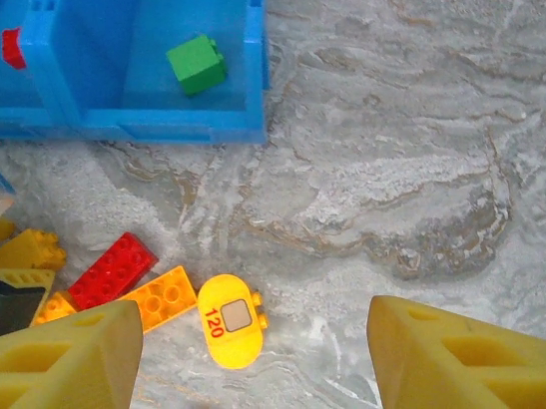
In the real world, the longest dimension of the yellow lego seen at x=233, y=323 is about 62 mm.
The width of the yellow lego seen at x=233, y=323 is 43 mm.
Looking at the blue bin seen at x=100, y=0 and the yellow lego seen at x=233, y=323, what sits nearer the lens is the yellow lego.
